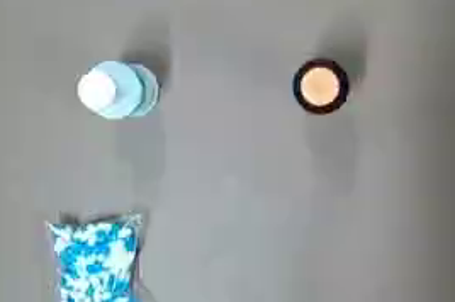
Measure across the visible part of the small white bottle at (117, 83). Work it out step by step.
Real span ≈ 4.5 cm
Endpoints: (117, 61), (117, 117)
Apparent span = 117 - 61 = 56 px
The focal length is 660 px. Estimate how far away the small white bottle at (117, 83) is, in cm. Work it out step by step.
Distance = focal length * real span / apparent span = 660 * 4.5 / 56 = 53.0 cm
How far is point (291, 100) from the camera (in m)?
0.594
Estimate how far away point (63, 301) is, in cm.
61.7
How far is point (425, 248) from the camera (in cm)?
60.7
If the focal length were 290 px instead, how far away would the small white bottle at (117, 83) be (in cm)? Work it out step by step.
Distance = focal length * real span / apparent span = 290 * 4.5 / 56 = 23.3 cm
